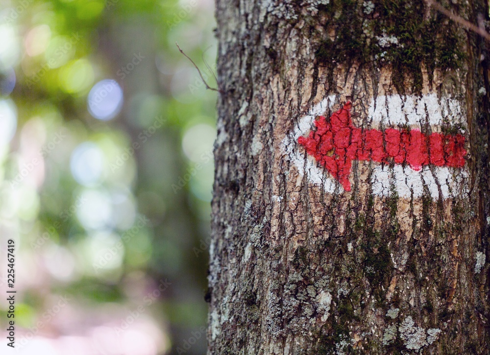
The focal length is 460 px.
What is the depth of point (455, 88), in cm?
43.8
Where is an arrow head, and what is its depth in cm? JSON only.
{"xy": [334, 144], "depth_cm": 42.7}
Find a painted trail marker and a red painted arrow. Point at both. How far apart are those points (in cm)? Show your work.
Painted trail marker: pixel (382, 174), depth: about 42.0 cm
Red painted arrow: pixel (377, 146), depth: about 42.3 cm
Difference in the image plane: about 2.6 cm
Depth difference = 42.3 - 42.0 = 0.3 cm
Total distance = sqrt(difference in the image plane^2 + depth difference^2) = sqrt(2.6^2 + 0.3^2) = 2.6 cm
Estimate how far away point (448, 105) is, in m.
0.434
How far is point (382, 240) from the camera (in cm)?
41.1
